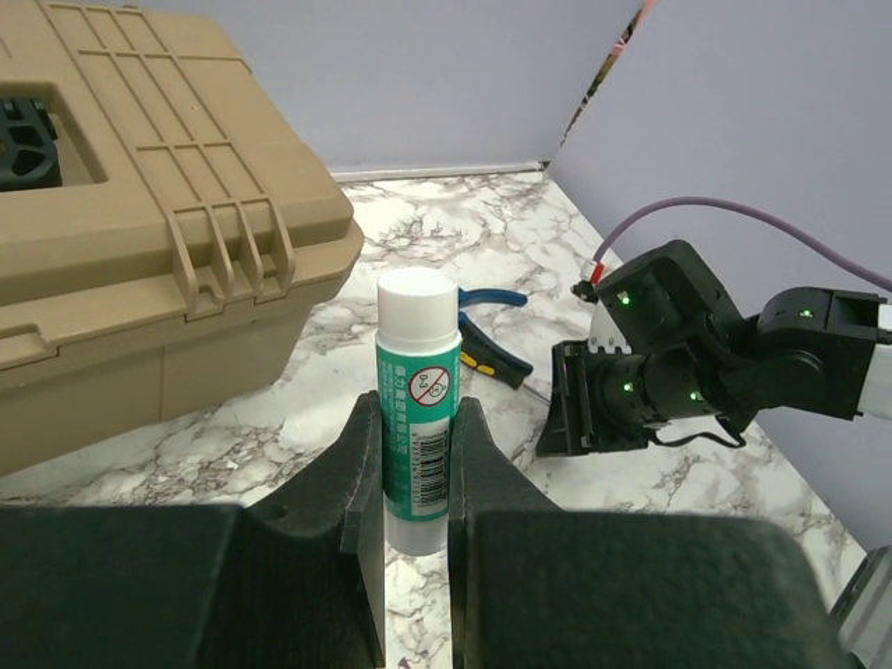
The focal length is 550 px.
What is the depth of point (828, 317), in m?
0.322
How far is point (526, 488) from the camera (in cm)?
8.5
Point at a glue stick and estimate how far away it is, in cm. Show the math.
Pixel: (420, 420)
Edges: (381, 411), (456, 411)
Size in the image = 456 - 381 = 75 px
True size ~ 1.7 cm
Depth = focal length * true size / size in the image = 550 * 1.7 / 75 = 12.5 cm
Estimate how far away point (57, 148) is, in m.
0.285
